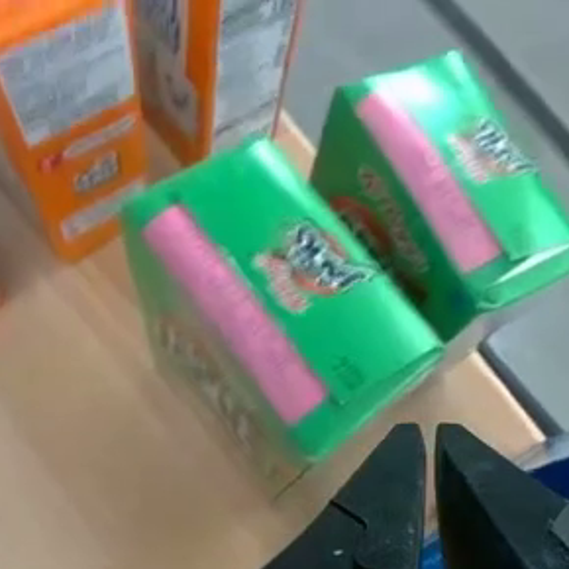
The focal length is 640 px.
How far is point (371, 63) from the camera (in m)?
1.595
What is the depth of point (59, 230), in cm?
22.9
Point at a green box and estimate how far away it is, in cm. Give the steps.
Location: (287, 326)
Opposite edges: (158, 182), (361, 427)
Size in the image = √((361 - 158)² + (427 - 182)²) = 318 px
Actual size ≈ 7.1 cm
Distance = focal length · actual size / size in the image = 640 · 7.1 / 318 = 14.3 cm
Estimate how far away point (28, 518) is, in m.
0.223
